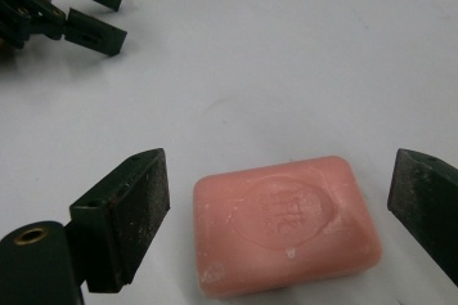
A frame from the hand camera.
- gripper aperture needed for the pink soap bar? In cm, please.
- A grasp on the pink soap bar requires a jaw opening of about 5.1 cm.
- How long would the pink soap bar be if I held it up to a ruler? In cm, please.
- The estimate for the length of the pink soap bar is 7.4 cm.
- So how far away from us is the pink soap bar in this picture? In cm, please.
- Relative to the camera, the pink soap bar sits at a depth of 11.6 cm.
